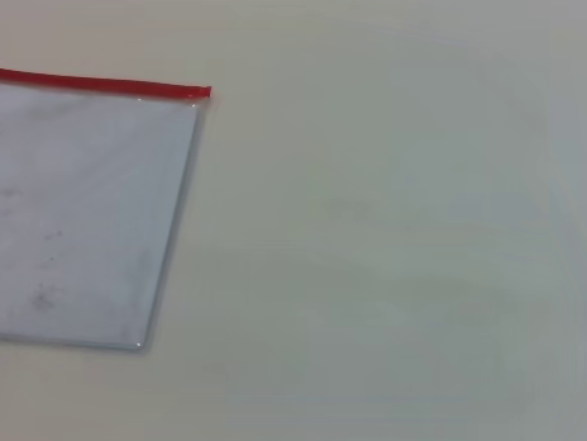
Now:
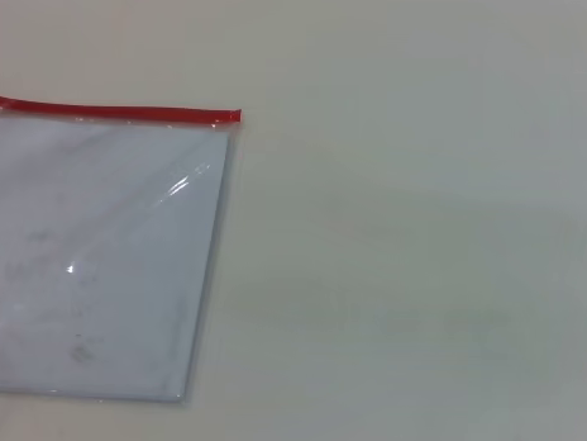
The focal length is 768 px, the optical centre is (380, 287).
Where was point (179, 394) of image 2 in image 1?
[138, 343]
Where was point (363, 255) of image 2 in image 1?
[325, 223]
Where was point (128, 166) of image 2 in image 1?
[98, 132]
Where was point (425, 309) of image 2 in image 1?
[383, 274]
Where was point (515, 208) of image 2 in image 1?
[471, 187]
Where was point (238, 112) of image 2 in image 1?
[208, 88]
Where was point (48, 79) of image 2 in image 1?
[23, 51]
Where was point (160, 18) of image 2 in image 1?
[136, 2]
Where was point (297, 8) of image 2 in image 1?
[269, 1]
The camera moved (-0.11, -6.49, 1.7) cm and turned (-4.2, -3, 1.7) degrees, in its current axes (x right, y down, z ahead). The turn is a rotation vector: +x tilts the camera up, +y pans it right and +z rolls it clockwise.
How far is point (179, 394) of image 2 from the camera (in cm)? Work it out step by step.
In image 1: (138, 343)
Lens distortion: small
Without the rotation = (138, 343) rotated by (4.2, 3, -1.7) degrees = (183, 293)
Parallax in y = 293 - 394 = -101 px
Pixels from centre = 293 - 287 = 6 px
Depth = (focal length * move down - pixels from centre * move ahead) / parallax = (768 * (-6.49) - 6 * 1.7) / (-101) = (-4984.32 - 10.2) / (-101) = -4994.52 / (-101) = 49.5 cm
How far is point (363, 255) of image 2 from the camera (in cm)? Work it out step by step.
In image 1: (325, 223)
Lens distortion: small
Without the rotation = (325, 223) rotated by (4.2, 3, -1.7) degrees = (362, 167)
Parallax in y = 167 - 255 = -88 px
Pixels from centre = 167 - 287 = -120 px
Depth = (focal length * move down - pixels from centre * move ahead) / parallax = (768 * (-6.49) - (-120) * 1.7) / (-88) = (-4984.32 - (-204)) / (-88) = -4780.32 / (-88) = 54.3 cm
